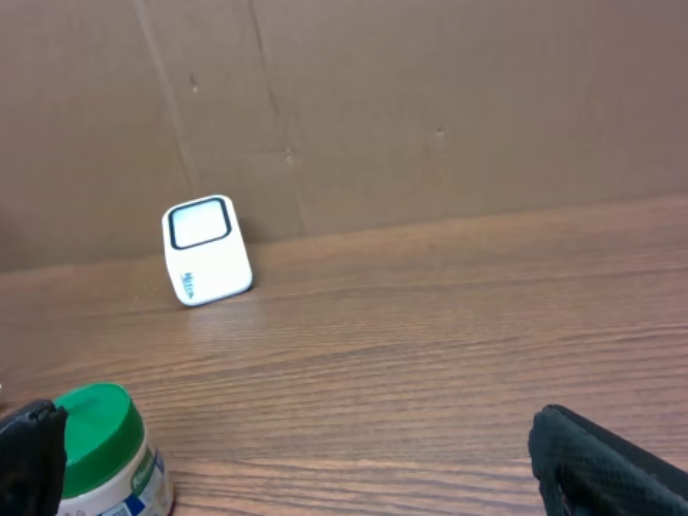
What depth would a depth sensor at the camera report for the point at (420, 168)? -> Approx. 0.591 metres.
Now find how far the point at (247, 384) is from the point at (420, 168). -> Approx. 0.347 metres.
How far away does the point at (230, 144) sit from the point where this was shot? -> Approx. 0.607 metres.
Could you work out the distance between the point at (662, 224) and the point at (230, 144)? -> Approx. 0.510 metres.
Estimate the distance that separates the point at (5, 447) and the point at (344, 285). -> Approx. 0.443 metres.
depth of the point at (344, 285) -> Approx. 0.512 metres.
